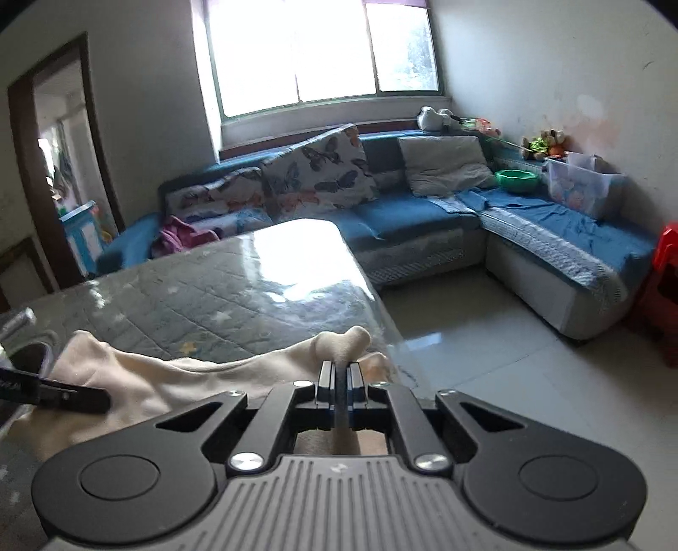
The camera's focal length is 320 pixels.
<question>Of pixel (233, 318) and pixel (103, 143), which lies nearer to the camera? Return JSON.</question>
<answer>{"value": "pixel (233, 318)"}</answer>
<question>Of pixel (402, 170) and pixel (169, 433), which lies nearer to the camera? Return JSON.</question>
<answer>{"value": "pixel (169, 433)"}</answer>
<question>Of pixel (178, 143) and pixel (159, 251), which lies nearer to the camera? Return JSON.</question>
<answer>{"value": "pixel (159, 251)"}</answer>
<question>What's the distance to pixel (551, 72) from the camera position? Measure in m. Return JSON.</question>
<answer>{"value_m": 1.24}</answer>
